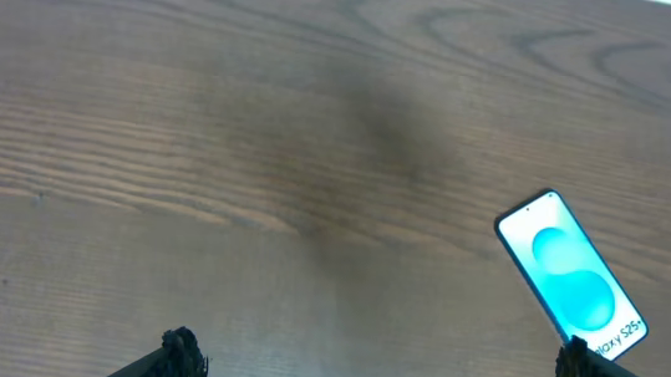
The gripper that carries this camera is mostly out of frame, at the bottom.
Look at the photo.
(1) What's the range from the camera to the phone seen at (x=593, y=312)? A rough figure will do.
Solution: Approx. 0.36m.
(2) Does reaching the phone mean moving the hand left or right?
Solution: Right.
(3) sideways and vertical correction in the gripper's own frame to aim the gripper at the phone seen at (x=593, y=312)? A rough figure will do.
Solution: 0.19m right / 0.16m down.
